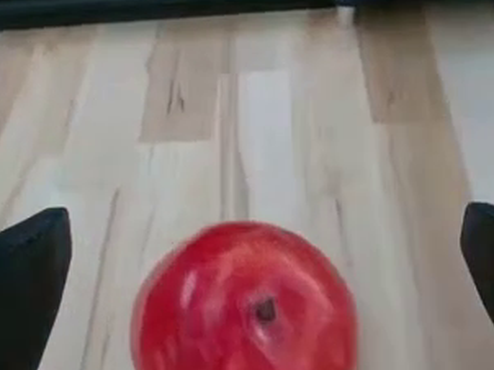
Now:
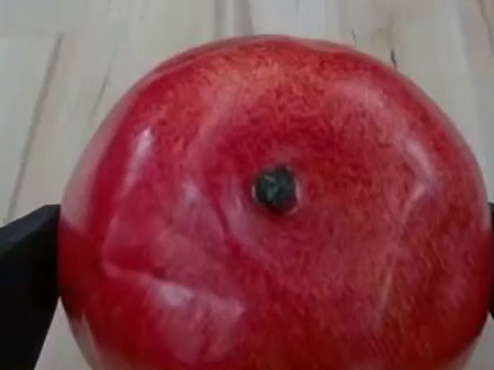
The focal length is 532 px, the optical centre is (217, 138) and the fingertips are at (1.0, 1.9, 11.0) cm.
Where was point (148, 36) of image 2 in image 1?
[177, 190]
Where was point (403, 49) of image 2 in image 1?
[345, 203]
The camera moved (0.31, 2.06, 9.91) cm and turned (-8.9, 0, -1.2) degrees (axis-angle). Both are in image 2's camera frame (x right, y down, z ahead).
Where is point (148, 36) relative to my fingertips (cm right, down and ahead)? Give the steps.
In image 1: (177, 190)
Lens distortion: small
Without the rotation = (177, 190) rotated by (8.9, 0, 1.2) degrees = (177, 106)
Shift in y = 106 - 36 = 70 px
Pixels from centre = 106 - 138 = -32 px
Depth = (focal length × move down - pixels from centre × move ahead) / shift = (532 × 2.06 - (-32) × 9.91) / 70 = (1095.92 - (-317.12)) / 70 = 1413.04 / 70 = 20.2 cm
Right of the camera = (x - centre x) × depth / focal length = (148 - 217) × 20.2 / 532 = -2.6 cm
Down from the camera = (y - centre y) × depth / focal length = (36 - 138) × 20.2 / 532 = -3.9 cm
From the fingertips = (right, down, depth) - fingertips = (-2.6, -3.9, 20.2) - (1.0, 1.9, 11.0) = (-3.6, -5.8, 9.2) cm
Between the fingers? no
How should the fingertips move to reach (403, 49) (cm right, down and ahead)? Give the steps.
In image 1: (345, 203)
Lens distortion: small
Without the rotation = (345, 203) rotated by (8.9, 0, 1.2) degrees = (344, 123)
Shift in y = 123 - 49 = 74 px
Pixels from centre = 123 - 138 = -15 px
Depth = (focal length × move down - pixels from centre × move ahead) / shift = (532 × 2.06 - (-15) × 9.91) / 74 = (1095.92 - (-148.65)) / 74 = 1244.57 / 74 = 16.8 cm
Right of the camera = (x - centre x) × depth / focal length = (403 - 217) × 16.8 / 532 = 5.9 cm
Down from the camera = (y - centre y) × depth / focal length = (49 - 138) × 16.8 / 532 = -2.8 cm
From the fingertips = (right, down, depth) - fingertips = (5.9, -2.8, 16.8) - (1.0, 1.9, 11.0) = (4.9, -4.7, 5.8) cm
Between the fingers? no
